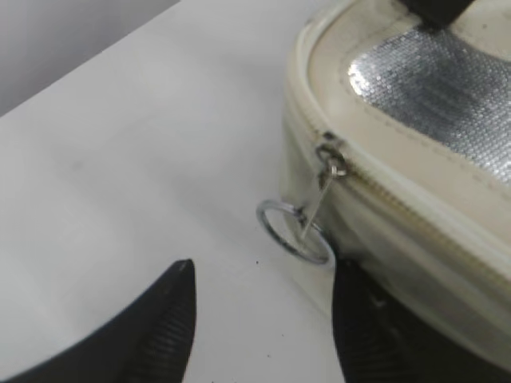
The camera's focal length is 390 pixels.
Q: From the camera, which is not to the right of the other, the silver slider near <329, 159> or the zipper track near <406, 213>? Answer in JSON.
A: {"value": "the silver slider"}
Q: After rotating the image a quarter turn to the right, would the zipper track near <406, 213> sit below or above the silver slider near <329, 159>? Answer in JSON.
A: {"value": "below"}
